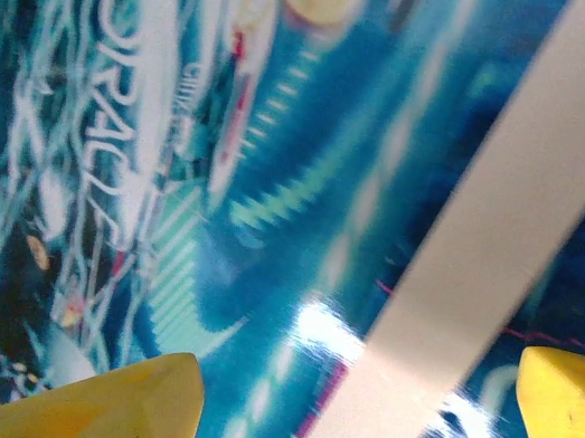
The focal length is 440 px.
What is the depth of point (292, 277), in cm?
12.3
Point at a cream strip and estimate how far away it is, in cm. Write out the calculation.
Pixel: (531, 194)
Edge pixels: (460, 182), (560, 245)
Span in the image = √((560 - 460)² + (245 - 182)²) = 118 px
Real span ≈ 2.5 cm
Distance = focal length · real span / span in the image = 440 · 2.5 / 118 = 9.3 cm
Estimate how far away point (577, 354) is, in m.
0.086
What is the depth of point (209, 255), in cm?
13.5
